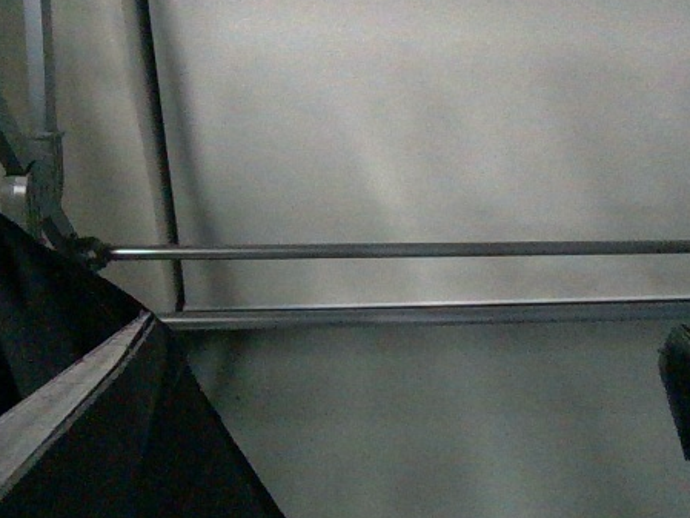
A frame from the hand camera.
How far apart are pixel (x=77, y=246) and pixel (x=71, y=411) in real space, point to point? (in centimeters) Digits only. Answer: 100.0
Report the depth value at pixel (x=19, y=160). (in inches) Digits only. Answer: 31.8
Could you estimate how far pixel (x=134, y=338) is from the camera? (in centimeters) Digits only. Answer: 8.9
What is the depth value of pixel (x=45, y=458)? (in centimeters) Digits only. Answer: 6.9
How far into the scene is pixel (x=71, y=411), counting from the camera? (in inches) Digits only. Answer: 2.9
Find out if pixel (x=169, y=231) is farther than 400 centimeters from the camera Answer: No
